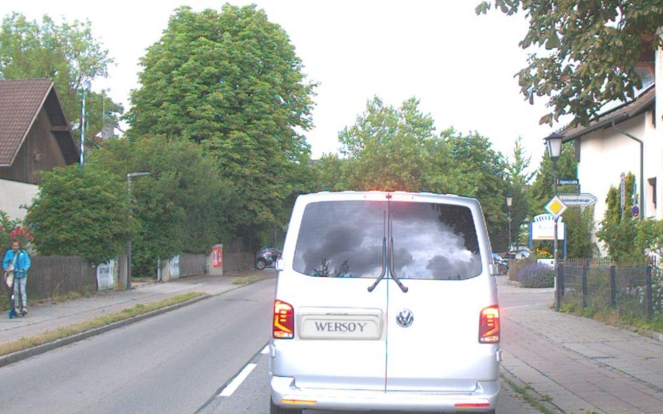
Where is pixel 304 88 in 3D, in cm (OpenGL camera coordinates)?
(-158, 667, -5963)

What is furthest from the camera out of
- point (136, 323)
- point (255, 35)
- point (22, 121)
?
point (255, 35)

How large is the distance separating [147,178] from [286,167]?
54.2ft

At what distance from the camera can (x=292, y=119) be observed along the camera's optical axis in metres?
59.3

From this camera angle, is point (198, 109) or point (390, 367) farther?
point (198, 109)

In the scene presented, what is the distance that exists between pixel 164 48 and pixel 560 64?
4932 cm

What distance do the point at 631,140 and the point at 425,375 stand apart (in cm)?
3899

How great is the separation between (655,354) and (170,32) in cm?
4940

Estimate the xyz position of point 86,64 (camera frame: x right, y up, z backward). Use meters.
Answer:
(-12.44, 6.89, -51.61)

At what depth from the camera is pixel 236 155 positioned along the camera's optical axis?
2067 inches

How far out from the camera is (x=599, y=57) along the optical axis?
901 centimetres

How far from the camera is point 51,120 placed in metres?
50.9

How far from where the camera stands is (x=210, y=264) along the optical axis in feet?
169

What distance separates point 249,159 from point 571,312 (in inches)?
1283

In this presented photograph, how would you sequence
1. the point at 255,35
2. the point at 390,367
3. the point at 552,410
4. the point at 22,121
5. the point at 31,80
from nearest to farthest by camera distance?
the point at 390,367, the point at 552,410, the point at 22,121, the point at 31,80, the point at 255,35

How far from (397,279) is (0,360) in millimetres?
7363

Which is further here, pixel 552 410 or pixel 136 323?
pixel 136 323

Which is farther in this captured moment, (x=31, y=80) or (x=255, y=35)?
(x=255, y=35)

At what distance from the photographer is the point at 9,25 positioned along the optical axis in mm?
52792

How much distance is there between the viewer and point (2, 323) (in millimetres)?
19135

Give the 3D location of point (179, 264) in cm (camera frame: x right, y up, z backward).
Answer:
(-667, -240, -4426)

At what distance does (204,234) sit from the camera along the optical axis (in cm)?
4932

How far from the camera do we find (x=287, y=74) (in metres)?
59.0
